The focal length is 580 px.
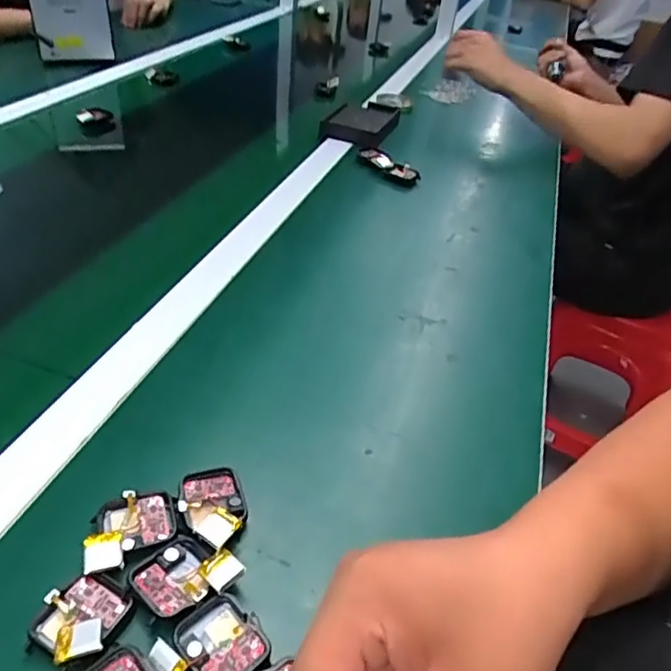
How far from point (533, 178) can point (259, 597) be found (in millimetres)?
751

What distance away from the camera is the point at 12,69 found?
1.089 metres

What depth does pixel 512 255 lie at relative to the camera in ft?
2.098

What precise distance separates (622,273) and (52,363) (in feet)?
3.641

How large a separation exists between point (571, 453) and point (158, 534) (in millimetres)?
1119

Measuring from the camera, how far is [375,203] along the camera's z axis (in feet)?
2.338

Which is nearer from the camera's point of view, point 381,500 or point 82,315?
point 381,500

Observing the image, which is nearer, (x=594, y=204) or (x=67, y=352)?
(x=594, y=204)

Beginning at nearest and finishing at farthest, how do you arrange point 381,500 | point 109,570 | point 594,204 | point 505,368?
1. point 109,570
2. point 381,500
3. point 505,368
4. point 594,204

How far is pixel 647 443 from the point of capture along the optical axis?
1.042 ft

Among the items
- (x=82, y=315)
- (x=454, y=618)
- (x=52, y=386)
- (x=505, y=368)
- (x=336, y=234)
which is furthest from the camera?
(x=82, y=315)

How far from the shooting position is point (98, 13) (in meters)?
1.008

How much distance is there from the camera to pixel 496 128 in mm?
1011

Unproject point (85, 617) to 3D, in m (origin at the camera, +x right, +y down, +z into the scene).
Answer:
(-0.128, 0.144, 0.298)

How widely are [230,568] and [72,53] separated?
1.050 meters

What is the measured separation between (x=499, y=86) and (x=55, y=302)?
0.918 m

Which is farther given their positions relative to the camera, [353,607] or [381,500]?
[381,500]

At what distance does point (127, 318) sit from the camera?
3.893 feet

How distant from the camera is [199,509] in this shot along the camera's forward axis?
0.353 m

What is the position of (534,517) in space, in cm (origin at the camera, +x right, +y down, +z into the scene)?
(9.2, 8.4, 26.8)

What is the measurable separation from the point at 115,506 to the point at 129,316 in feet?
2.957

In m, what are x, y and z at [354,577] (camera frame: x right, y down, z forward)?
(0.007, 0.092, 0.223)

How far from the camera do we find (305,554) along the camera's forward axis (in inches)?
13.85
